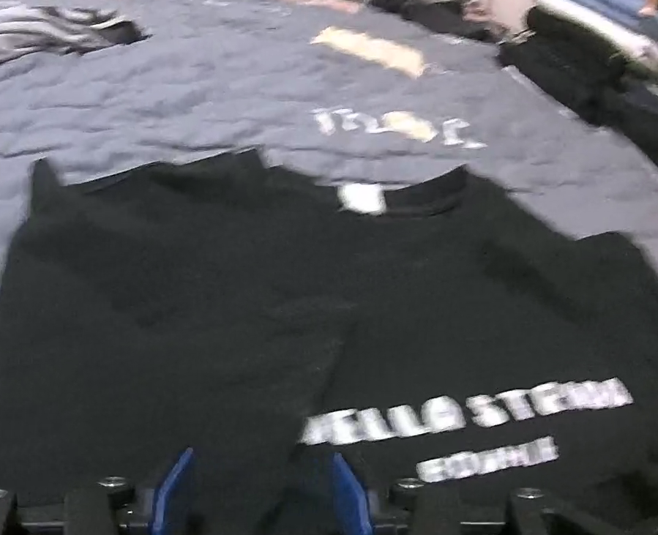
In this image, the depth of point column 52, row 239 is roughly twenty-four centimetres.
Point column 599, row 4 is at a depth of eighty-six centimetres.
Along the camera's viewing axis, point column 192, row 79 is fifty-seven centimetres out.
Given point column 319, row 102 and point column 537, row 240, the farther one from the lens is point column 319, row 102.
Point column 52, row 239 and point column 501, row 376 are twenty-four centimetres apart.
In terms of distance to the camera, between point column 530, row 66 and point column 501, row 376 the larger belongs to point column 530, row 66.
